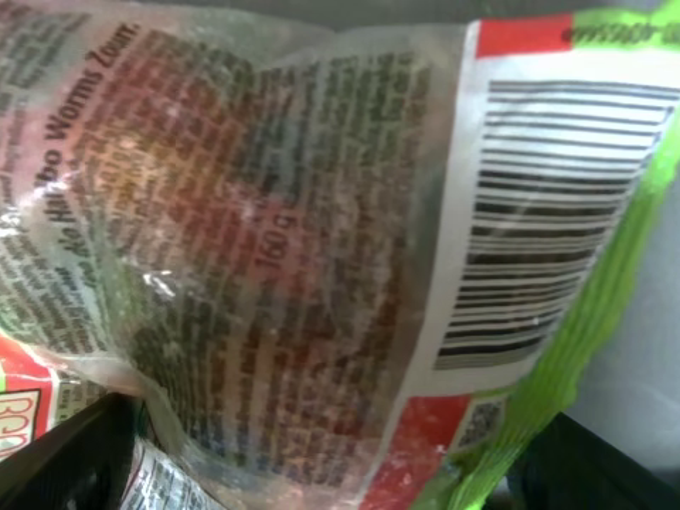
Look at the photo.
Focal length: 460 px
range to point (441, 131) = 0.063m
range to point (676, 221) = 0.079m
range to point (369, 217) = 0.065m
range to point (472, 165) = 0.063m
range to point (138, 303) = 0.070m
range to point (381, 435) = 0.071m
